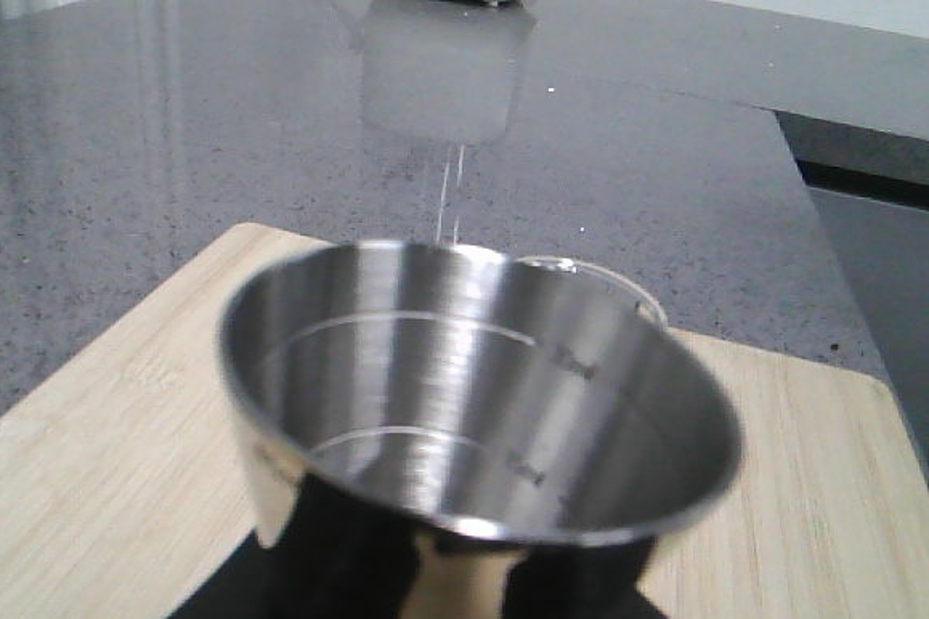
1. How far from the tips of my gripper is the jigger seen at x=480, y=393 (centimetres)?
About 2.9 cm
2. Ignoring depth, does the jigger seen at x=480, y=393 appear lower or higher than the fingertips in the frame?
Higher
